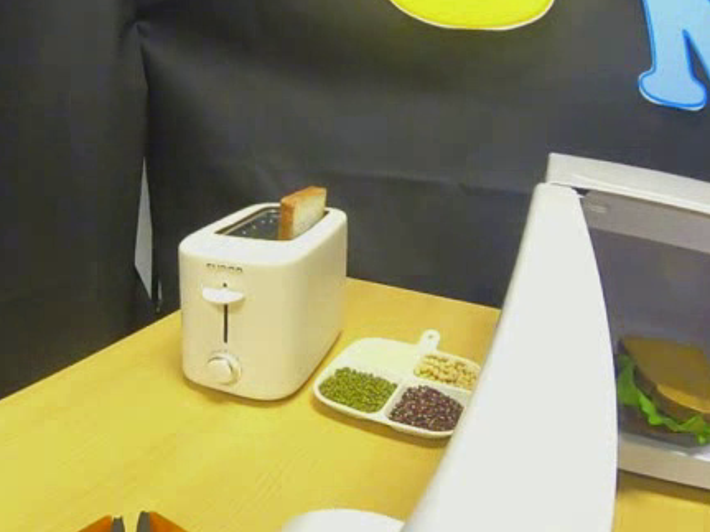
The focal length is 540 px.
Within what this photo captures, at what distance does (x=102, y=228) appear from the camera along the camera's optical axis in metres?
0.900

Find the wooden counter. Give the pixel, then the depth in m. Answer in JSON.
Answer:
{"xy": [58, 462], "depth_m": 0.361}

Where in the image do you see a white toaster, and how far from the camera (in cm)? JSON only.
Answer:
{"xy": [259, 302], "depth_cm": 45.1}

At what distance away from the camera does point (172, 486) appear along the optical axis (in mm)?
362

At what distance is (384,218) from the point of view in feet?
2.852

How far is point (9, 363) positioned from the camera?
75.0 centimetres

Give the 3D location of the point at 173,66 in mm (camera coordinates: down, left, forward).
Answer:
(-443, 310, 927)

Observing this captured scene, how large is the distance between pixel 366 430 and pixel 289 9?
763 mm

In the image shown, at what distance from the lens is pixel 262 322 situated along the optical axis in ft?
1.501

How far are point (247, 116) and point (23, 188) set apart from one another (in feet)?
1.350

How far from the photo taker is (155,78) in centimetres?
94.8

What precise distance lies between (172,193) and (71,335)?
1.226 feet

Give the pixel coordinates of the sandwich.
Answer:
[672, 387]

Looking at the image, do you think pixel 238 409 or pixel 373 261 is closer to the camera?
pixel 238 409

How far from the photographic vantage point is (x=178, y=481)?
0.369 metres

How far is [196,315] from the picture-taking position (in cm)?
46.5

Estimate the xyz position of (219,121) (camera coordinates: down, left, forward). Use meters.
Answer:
(-0.304, 0.227, 0.928)

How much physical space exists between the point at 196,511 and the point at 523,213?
0.646 metres

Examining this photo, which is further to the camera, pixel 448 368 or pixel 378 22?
pixel 378 22

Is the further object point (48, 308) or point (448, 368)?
point (48, 308)
